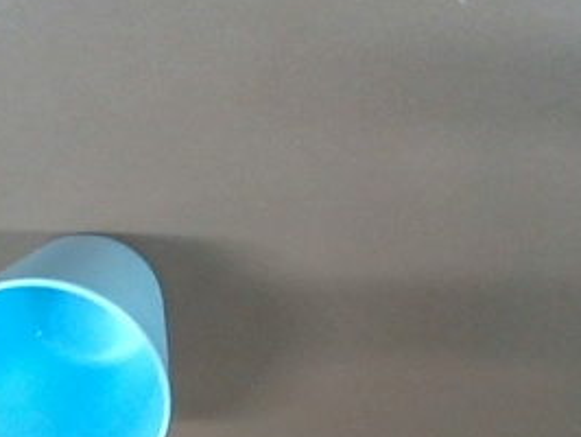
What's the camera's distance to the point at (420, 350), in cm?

34.0 cm

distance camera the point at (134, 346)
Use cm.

33.1 cm

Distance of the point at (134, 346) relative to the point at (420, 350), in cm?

11.4 cm

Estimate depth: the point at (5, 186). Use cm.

31.6 cm

